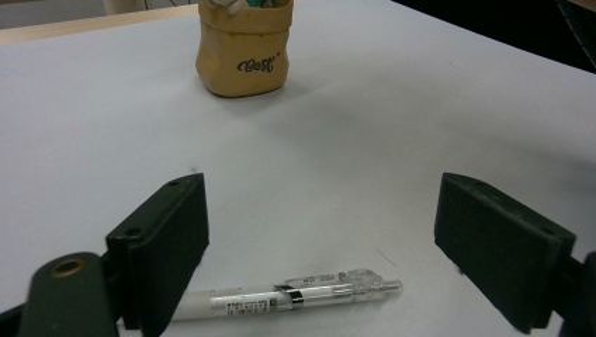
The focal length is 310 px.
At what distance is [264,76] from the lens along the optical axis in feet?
0.883

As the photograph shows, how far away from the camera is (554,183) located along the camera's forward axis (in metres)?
0.244

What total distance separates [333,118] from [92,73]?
0.227 meters

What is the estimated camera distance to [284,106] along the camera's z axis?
278 millimetres

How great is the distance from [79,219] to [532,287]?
204 mm

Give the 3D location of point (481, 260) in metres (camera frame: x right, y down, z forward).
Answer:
(0.049, 0.024, 0.081)

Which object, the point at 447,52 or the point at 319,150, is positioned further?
the point at 447,52

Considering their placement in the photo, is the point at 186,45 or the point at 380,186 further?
the point at 186,45

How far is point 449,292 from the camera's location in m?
0.166

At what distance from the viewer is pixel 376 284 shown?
0.156 metres

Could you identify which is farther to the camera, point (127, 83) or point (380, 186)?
point (127, 83)

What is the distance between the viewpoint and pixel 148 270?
2.55 inches

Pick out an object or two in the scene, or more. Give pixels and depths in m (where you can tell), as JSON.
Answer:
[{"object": "tan holder", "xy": [243, 52], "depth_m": 0.246}, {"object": "clear pen", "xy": [295, 295]}]

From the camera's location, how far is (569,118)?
1.063 ft

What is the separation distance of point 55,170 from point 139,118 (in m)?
0.070

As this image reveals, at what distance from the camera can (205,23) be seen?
0.240m

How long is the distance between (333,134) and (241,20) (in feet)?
0.373

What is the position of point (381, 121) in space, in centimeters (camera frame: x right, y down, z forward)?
(7.7, -4.3, 27.9)
